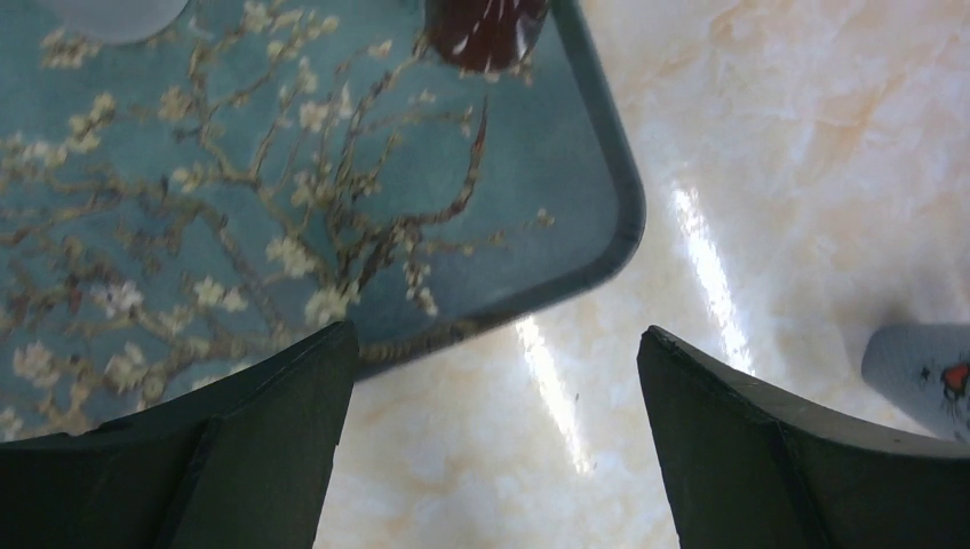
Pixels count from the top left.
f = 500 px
Would cropping away the left half of the photo leave the white mug at <112, 25> in it?
1: yes
2: no
2
If I push the blossom-patterned tray at <271, 180> from its left side, will it move away from the centre or toward the centre of the photo?
1: away from the centre
2: toward the centre
2
